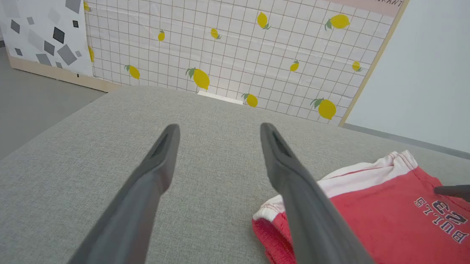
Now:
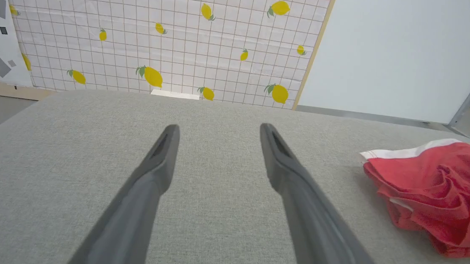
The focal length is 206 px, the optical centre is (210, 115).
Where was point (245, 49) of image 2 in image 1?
[296, 60]
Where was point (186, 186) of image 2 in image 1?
[253, 189]
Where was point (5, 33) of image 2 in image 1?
[77, 26]
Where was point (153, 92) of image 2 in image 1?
[199, 93]
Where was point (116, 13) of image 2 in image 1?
[176, 16]
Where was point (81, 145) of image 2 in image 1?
[155, 137]
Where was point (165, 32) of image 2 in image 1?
[218, 37]
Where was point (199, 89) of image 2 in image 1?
[244, 95]
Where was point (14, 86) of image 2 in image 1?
[77, 74]
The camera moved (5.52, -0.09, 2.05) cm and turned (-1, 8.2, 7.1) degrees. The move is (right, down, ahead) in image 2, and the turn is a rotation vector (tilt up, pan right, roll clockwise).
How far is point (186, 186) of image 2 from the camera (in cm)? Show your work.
In image 1: (253, 189)
Lens distortion: small
With the camera's turn undone = (253, 189) rotated by (1, -8.2, -7.1) degrees = (231, 179)
Parallax in x = 231 - 186 = 45 px
Pixels from centre = 231 - 210 = 21 px
Depth = (focal length * move right - pixels from centre * move ahead) / parallax = (206 * 5.52 - 21 * 2.05) / 45 = (1137.12 - 43.05) / 45 = 1094.07 / 45 = 24.3 cm
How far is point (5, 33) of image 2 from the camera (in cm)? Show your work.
In image 1: (77, 26)
Lens distortion: too large to triangulate
Depth by eye ~ 83.7 cm
